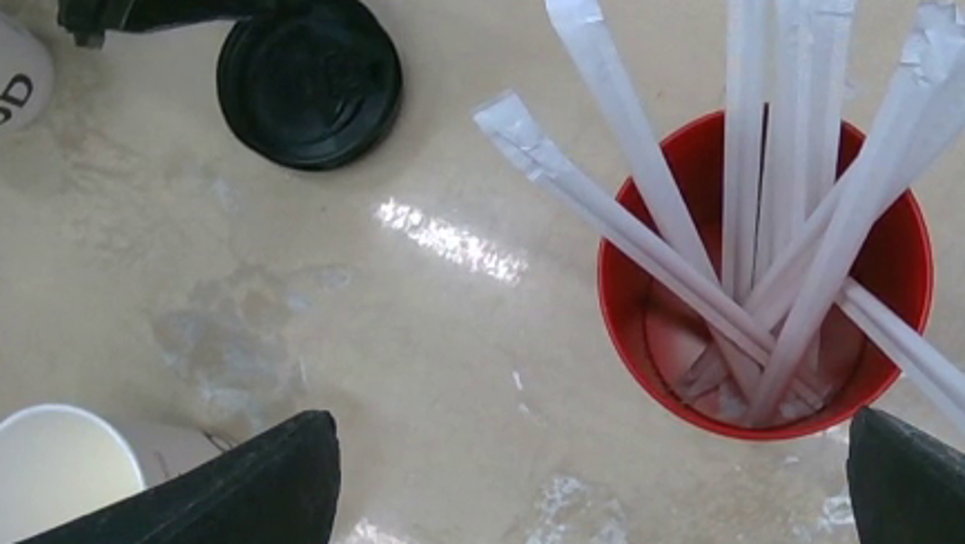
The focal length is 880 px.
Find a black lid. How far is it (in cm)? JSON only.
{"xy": [306, 74], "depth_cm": 45.0}
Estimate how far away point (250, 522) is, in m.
0.11
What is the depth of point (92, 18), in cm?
35.9
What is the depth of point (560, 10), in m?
0.23
